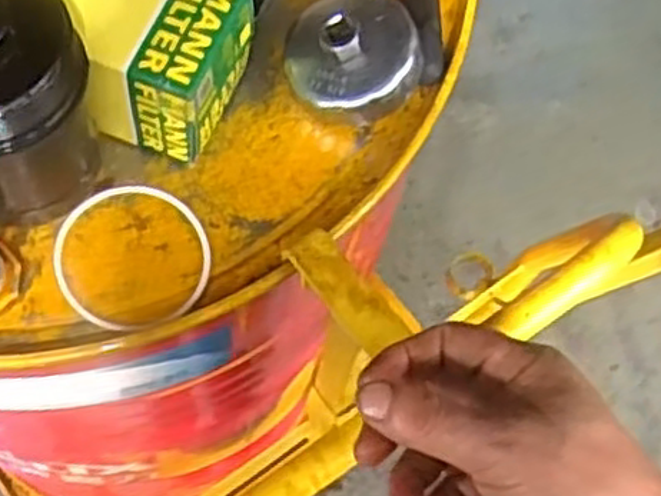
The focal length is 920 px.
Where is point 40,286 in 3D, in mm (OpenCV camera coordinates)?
(-160, 21, 493)

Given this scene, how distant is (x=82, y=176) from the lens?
19.07 inches

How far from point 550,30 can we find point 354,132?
1.16m

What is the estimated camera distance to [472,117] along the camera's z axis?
4.979ft

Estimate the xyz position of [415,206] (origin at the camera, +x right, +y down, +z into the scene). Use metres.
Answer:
(0.136, -0.067, 1.523)

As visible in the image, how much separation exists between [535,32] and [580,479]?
139.0cm

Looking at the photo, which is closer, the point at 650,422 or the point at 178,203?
the point at 178,203

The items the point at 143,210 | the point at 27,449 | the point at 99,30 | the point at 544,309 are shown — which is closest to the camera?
the point at 99,30

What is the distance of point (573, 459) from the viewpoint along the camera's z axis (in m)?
0.34

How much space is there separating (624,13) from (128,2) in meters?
1.26

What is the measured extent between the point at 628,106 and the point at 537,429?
1.34m

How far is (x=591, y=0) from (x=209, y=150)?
121.5 cm

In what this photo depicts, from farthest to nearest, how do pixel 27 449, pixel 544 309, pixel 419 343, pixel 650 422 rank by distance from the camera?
1. pixel 650 422
2. pixel 27 449
3. pixel 544 309
4. pixel 419 343

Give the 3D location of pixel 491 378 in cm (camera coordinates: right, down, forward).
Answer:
(6.4, 5.3, 38.0)

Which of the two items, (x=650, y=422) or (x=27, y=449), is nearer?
(x=27, y=449)

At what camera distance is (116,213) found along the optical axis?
51.4 cm

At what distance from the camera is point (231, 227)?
519mm

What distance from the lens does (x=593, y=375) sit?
4.809 feet

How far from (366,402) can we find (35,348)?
210 mm

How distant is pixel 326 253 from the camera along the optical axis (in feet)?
1.59

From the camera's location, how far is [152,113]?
1.608ft

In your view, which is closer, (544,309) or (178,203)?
(178,203)

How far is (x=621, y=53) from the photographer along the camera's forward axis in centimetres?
158.2
